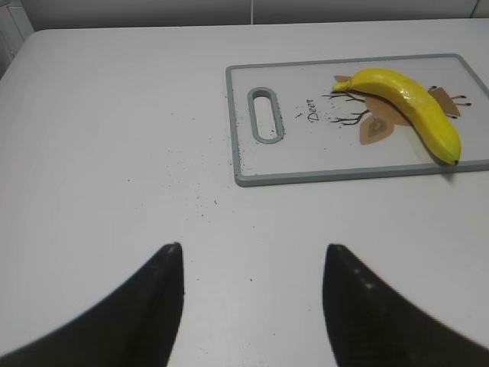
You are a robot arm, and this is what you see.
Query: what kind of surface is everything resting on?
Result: it's all on a plain, smooth white surface.
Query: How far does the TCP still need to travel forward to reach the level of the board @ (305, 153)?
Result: 33.4 centimetres
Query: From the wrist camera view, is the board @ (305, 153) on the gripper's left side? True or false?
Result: false
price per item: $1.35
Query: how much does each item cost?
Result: $1.35
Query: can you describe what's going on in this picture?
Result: a yellow banana is lying on a grey-edged board with a handle slot and some brown and dark markings on it. the board sits on a plain white surface, and two dark, blurry gripper fingers poke in from the bottom.
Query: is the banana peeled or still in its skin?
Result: it's still in its skin, unpeeled.
